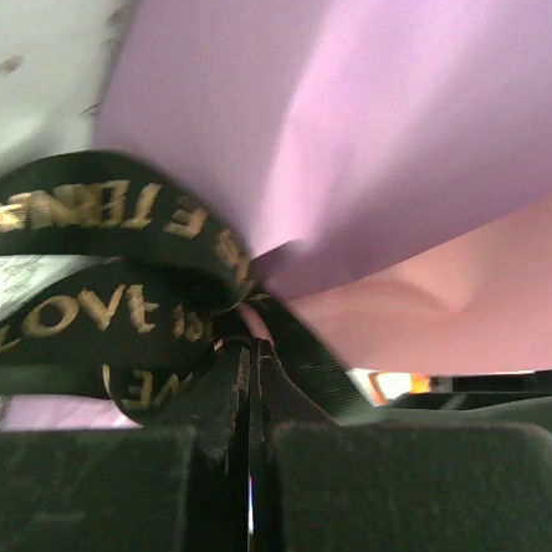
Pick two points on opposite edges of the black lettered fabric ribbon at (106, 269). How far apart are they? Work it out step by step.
True span ≈ 6.5 cm
Edge pixels: (103, 151), (110, 396)
Span in the image = √((110 - 103)² + (396 - 151)²) = 245 px
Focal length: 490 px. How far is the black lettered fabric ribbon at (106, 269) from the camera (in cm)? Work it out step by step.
Depth = focal length × true span / span in the image = 490 × 6.5 / 245 = 13.0 cm
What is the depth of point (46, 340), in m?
0.13
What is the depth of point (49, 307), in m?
0.13
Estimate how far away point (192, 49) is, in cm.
10.9
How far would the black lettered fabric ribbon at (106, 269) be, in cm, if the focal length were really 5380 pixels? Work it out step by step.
Depth = focal length × true span / span in the image = 5380 × 6.5 / 245 = 142.7 cm
